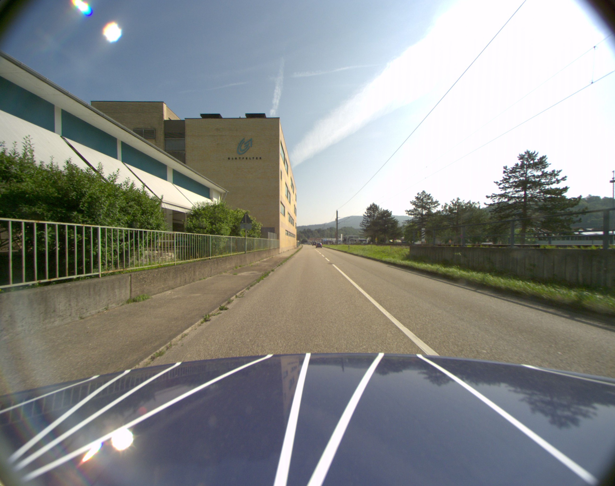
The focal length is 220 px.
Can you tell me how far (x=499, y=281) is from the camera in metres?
7.37

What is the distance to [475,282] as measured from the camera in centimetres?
714

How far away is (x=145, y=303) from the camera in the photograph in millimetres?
5465

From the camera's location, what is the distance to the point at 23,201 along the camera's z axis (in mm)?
4182

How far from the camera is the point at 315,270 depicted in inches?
519

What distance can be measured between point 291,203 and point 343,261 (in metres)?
30.7

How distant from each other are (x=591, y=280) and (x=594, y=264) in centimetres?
40

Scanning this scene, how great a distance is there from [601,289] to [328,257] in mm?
18497

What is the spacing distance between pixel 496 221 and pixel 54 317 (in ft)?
120

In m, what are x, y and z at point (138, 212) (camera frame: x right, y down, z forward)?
(-5.23, -1.01, 6.66)

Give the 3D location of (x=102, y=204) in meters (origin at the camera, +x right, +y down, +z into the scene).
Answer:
(-5.06, -1.01, 5.31)

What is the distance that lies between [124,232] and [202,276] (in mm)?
3015

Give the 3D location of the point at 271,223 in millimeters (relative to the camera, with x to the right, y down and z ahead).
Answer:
(-5034, -2920, 29392)

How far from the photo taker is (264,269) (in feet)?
42.5

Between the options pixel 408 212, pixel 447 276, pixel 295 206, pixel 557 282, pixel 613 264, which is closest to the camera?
pixel 613 264

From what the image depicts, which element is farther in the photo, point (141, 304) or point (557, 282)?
point (557, 282)

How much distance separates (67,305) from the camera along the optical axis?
151 inches

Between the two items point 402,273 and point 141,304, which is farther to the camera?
point 402,273

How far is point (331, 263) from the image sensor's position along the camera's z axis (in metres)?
17.1

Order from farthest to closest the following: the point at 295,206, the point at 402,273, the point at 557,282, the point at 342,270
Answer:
1. the point at 295,206
2. the point at 342,270
3. the point at 402,273
4. the point at 557,282

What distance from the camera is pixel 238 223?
15798mm

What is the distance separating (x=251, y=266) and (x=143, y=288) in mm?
8767
